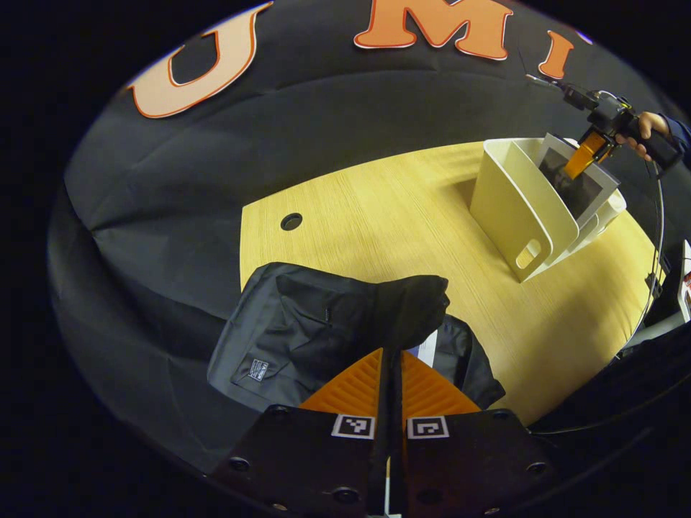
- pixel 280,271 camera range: 39.5 cm
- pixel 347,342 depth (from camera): 33.0 cm
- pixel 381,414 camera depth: 7.4 cm
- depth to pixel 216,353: 29.8 cm
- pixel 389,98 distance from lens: 39.7 cm
